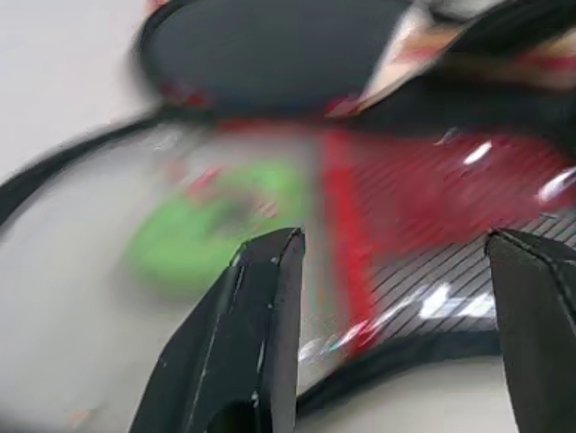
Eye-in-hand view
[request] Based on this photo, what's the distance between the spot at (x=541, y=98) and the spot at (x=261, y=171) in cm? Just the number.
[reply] 14.8
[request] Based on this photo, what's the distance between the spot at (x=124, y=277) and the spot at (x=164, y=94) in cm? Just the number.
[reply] 12.3
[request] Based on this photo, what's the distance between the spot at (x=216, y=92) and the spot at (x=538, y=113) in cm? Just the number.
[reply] 16.5
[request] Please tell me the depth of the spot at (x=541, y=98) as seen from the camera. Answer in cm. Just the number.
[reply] 28.8
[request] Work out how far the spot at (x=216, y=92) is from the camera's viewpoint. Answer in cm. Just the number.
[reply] 31.3
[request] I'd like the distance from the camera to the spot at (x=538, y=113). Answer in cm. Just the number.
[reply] 27.9
